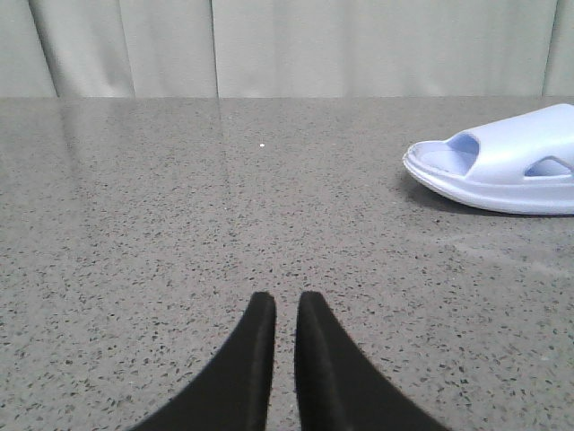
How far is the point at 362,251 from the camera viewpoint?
0.276m

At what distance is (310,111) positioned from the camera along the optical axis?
554 mm

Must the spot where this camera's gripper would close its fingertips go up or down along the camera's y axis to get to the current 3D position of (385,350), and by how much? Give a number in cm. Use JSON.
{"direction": "down", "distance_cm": 3.7}

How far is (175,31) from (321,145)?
28.2 centimetres

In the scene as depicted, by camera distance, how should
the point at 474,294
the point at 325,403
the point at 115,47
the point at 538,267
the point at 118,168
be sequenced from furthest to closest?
the point at 115,47, the point at 118,168, the point at 538,267, the point at 474,294, the point at 325,403

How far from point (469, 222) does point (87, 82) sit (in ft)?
1.794

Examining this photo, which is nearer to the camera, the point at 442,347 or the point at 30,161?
the point at 442,347

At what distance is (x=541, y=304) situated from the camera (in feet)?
0.754

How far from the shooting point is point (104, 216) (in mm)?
324

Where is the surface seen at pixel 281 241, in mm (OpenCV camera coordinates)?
(-4, 29, 288)

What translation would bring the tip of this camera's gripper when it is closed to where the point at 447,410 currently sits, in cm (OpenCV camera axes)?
(6.4, 5.1, 6.1)

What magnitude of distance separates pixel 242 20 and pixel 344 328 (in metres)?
0.472

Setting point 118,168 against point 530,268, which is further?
point 118,168

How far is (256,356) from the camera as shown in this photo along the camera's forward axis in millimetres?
81

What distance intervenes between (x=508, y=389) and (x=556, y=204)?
167 mm

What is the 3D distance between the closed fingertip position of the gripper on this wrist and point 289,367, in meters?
0.091

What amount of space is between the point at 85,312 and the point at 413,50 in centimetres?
51.1

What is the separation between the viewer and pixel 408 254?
0.273m

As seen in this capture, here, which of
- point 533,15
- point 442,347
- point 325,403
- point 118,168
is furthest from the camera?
point 533,15

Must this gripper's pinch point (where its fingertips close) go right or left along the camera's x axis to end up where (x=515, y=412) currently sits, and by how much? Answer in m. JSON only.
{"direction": "right", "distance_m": 0.090}

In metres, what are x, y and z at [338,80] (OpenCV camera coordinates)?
(0.070, -0.161, 0.606)

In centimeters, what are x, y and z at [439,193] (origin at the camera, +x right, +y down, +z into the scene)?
(10.7, -0.3, 31.3)

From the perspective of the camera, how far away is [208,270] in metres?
0.262

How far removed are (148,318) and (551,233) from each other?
253mm

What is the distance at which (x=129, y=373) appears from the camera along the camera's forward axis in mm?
197

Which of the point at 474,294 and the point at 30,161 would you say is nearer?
the point at 474,294

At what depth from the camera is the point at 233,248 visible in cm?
28.3
